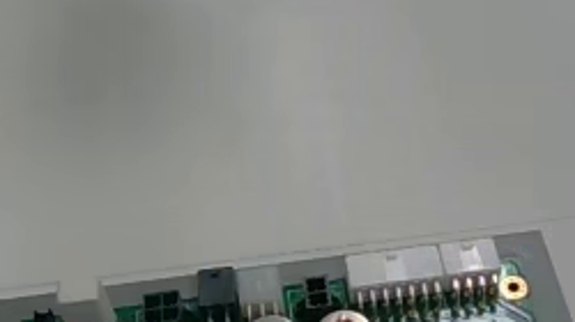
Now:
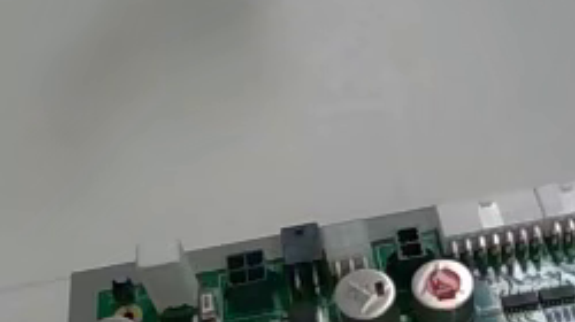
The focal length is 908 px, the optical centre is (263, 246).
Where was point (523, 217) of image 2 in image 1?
[425, 272]
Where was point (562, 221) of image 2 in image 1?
[460, 278]
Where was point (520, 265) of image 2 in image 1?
[420, 317]
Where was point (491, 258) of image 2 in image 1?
[393, 309]
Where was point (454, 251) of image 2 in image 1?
[359, 301]
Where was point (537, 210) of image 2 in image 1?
[438, 266]
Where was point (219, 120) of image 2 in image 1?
[157, 142]
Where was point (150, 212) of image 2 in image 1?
[83, 230]
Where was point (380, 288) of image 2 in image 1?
out of view
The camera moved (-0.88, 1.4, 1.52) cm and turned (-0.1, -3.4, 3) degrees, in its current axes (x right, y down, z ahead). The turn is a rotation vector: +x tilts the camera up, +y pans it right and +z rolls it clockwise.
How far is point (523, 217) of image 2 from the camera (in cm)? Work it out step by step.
Match in image 1: (425, 272)
Lens distortion: small
With the camera's turn undone = (425, 272) rotated by (0.1, 3.4, -3) degrees = (482, 261)
Parallax in y = 261 - 217 = 44 px
Pixels from centre = 261 - 246 = 15 px
Depth = (focal length × move down - pixels from centre × move ahead) / parallax = (908 × 1.4 - 15 × 1.52) / 44 = (1271.2 - 22.8) / 44 = 1248.4 / 44 = 28.4 cm
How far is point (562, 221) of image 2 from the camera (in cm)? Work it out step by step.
Match in image 1: (460, 278)
Lens distortion: small
With the camera's turn undone = (460, 278) rotated by (0.1, 3.4, -3) degrees = (519, 265)
Parallax in y = 265 - 221 = 44 px
Pixels from centre = 265 - 246 = 19 px
Depth = (focal length × move down - pixels from centre × move ahead) / parallax = (908 × 1.4 - 19 × 1.52) / 44 = (1271.2 - 28.88) / 44 = 1242.32 / 44 = 28.2 cm
